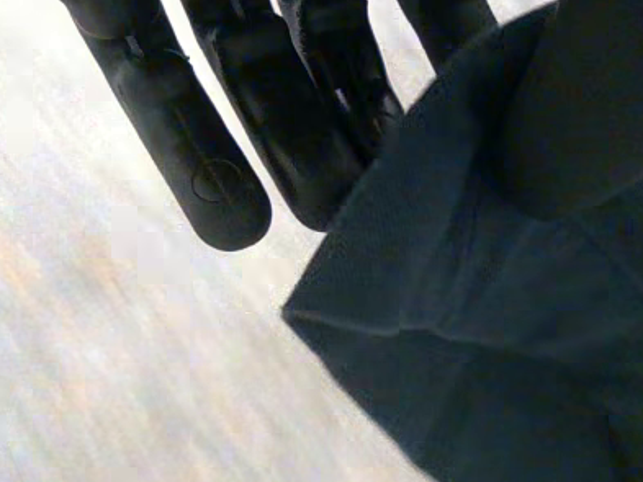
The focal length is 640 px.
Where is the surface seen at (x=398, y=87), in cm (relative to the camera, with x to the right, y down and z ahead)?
(7.1, -14.0, 58.1)

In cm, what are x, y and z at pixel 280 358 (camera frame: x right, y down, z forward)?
(-3.2, 9.6, 53.3)

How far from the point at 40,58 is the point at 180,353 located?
28.3cm

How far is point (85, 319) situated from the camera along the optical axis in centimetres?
53.9

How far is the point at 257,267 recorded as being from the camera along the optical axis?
0.547 m

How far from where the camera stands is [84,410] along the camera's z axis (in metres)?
0.526

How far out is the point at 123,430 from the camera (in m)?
0.523

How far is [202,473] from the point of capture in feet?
1.695

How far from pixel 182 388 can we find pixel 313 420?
0.352 ft

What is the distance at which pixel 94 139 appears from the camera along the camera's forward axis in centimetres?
56.7

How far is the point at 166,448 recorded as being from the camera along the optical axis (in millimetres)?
520

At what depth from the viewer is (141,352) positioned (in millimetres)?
534

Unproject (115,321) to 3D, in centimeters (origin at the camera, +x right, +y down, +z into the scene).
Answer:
(-16.3, 6.4, 53.9)

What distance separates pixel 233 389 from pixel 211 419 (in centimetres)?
2.8

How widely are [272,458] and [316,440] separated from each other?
37 millimetres

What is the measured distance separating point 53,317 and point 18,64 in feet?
0.723

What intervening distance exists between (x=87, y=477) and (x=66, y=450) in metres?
0.027

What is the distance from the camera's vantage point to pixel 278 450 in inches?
20.46
